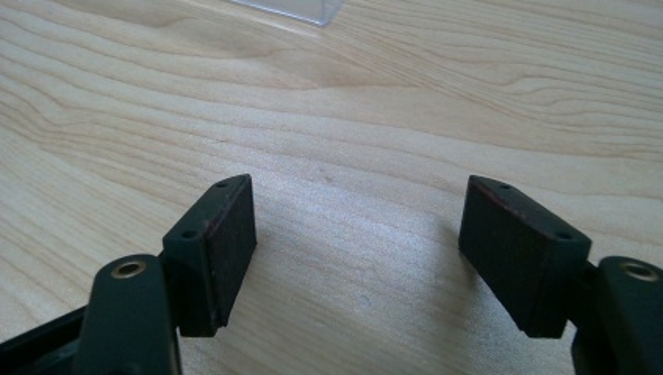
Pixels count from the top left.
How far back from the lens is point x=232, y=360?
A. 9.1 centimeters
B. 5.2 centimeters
A. 9.1 centimeters
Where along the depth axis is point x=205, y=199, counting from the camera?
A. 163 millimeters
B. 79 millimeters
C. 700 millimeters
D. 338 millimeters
B. 79 millimeters
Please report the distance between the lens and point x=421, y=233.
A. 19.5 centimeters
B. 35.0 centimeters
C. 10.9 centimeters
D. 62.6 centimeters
C. 10.9 centimeters
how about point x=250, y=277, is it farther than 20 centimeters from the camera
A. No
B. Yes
A. No
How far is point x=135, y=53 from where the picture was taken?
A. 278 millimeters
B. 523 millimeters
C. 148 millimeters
C. 148 millimeters
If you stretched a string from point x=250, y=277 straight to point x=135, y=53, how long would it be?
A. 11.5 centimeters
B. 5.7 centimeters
A. 11.5 centimeters
